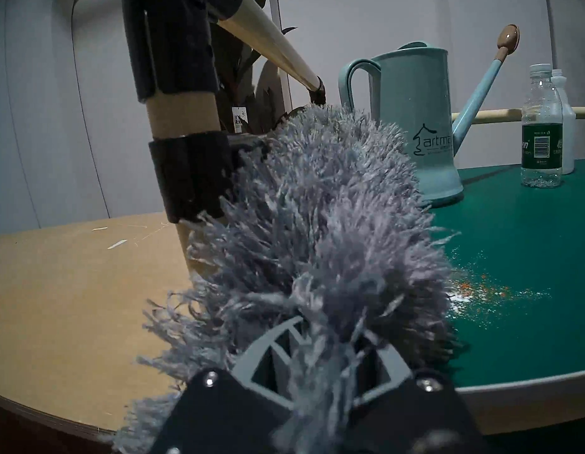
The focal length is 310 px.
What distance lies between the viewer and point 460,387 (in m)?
0.125

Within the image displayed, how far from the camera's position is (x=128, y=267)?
43.5cm

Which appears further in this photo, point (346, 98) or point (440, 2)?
point (440, 2)

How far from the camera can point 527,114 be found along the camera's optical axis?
391 mm

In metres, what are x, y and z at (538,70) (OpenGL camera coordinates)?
(0.350, 0.230, -0.364)

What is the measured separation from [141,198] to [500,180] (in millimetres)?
1908

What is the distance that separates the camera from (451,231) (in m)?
0.307

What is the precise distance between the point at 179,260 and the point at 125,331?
0.166 metres

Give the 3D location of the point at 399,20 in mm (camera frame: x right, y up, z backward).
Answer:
(514, 1029, -1386)

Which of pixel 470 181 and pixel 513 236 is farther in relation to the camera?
pixel 470 181

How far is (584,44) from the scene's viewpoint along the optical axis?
1.214 metres

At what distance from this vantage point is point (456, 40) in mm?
1218

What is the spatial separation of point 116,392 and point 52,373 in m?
0.080

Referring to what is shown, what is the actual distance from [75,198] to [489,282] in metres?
2.123

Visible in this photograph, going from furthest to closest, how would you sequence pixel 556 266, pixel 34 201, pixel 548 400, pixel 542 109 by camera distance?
pixel 34 201 → pixel 542 109 → pixel 556 266 → pixel 548 400

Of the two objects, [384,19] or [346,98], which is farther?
[384,19]

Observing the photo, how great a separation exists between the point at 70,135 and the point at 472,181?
206.6cm

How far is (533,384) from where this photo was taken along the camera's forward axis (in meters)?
0.116

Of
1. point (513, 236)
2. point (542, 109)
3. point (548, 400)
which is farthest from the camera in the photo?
point (542, 109)

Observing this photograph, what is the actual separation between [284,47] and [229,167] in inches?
8.84

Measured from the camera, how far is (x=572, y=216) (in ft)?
0.930

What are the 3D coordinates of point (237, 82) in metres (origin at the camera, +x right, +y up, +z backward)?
(-0.243, 0.617, -1.300)

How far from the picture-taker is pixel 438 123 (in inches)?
14.74
